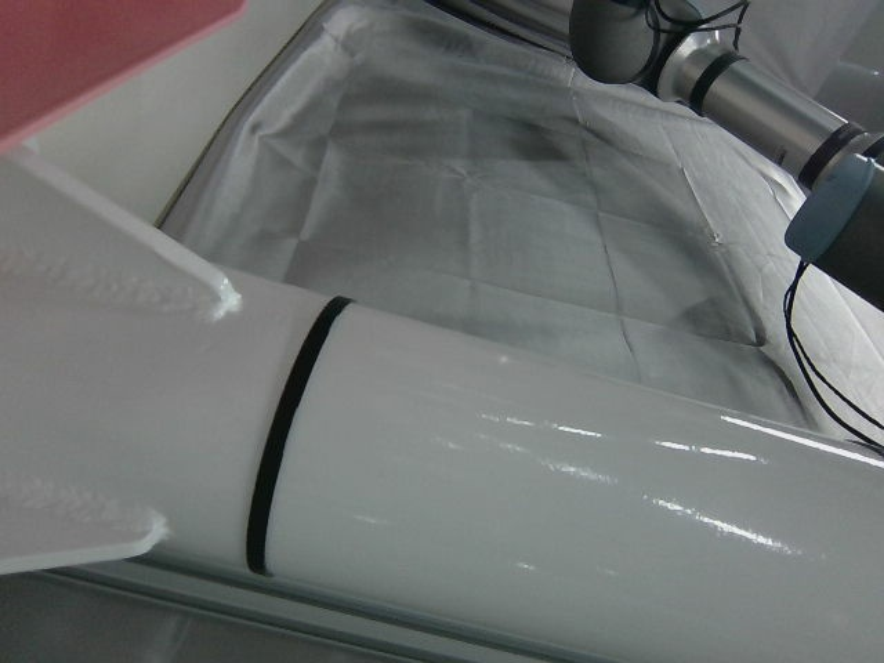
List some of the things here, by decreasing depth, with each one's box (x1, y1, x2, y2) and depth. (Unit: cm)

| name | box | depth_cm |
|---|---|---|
| black strap | [689, 51, 746, 116] | 87.6 |
| gray fabric sheet | [163, 0, 811, 425] | 81.7 |
| black strap | [798, 122, 866, 189] | 77.7 |

